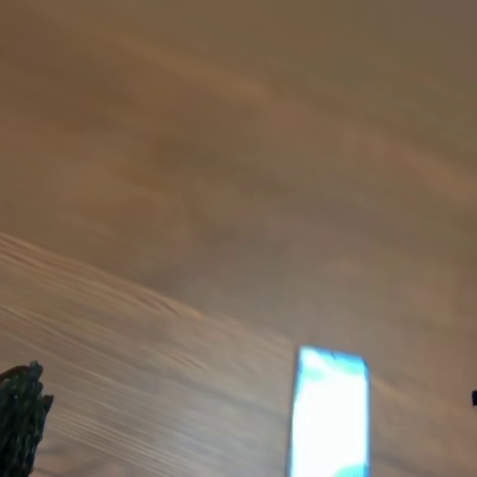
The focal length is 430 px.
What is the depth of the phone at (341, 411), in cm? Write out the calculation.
Actual size ≈ 8.0 cm
Endpoints: (293, 411), (369, 411)
Size in the image = 369 - 293 = 76 px
Distance from the camera = focal length · actual size / size in the image = 430 · 8.0 / 76 = 45.3 cm
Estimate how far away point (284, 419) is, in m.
0.421
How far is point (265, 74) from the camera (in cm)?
63.6
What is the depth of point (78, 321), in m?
0.425
